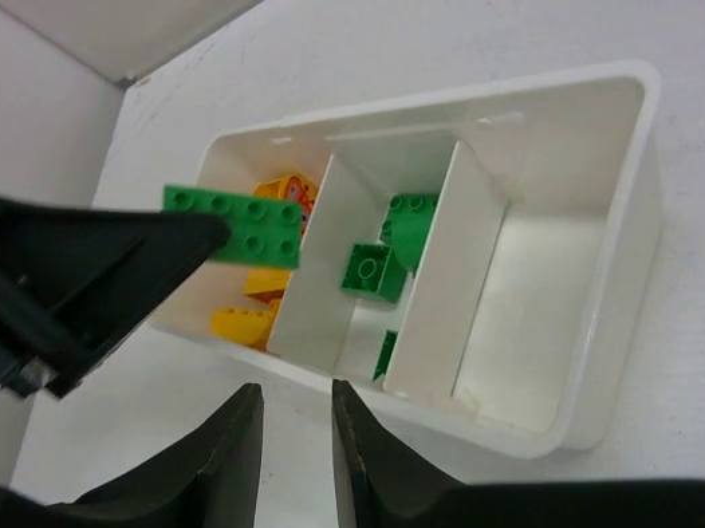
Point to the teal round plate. Not in this picture.
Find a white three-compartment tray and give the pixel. (617, 267)
